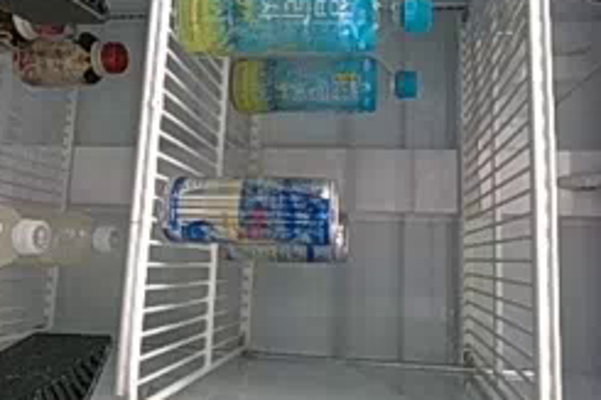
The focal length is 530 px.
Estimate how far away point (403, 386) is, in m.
0.539
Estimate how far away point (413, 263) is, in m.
0.696
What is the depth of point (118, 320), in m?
0.728
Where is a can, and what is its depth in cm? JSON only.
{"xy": [226, 209], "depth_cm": 39.8}
